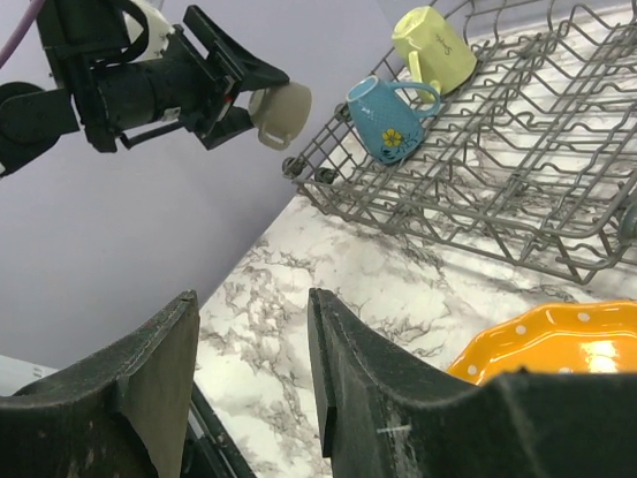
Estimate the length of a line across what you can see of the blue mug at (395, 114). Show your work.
Physical size ≈ 11.8 cm
Edge pixels: (361, 80), (422, 141)
Apparent size = √((422 − 361)² + (141 − 80)²) = 86 px
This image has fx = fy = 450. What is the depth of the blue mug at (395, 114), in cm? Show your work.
Depth = focal length × physical size ÷ apparent size = 450 × 11.8 ÷ 86 = 61.7 cm
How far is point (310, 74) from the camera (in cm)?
82.1
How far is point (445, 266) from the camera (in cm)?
48.1
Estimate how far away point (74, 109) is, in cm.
39.7
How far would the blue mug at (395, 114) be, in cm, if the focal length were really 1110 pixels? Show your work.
Depth = focal length × physical size ÷ apparent size = 1110 × 11.8 ÷ 86 = 152.3 cm
